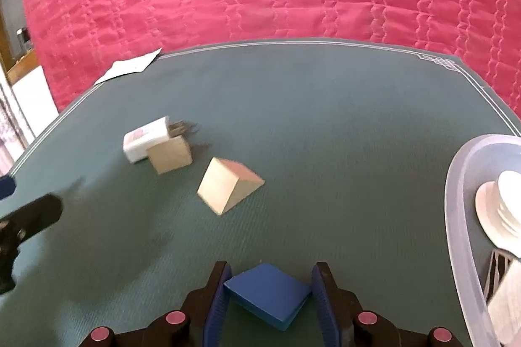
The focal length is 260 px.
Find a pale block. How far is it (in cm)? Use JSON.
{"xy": [228, 183], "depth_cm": 15.8}
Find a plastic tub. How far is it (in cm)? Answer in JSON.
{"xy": [484, 164], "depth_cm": 13.5}
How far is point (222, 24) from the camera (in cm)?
44.7
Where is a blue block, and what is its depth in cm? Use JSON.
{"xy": [274, 296], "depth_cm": 11.0}
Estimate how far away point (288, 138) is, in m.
0.21
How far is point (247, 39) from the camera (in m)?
0.47
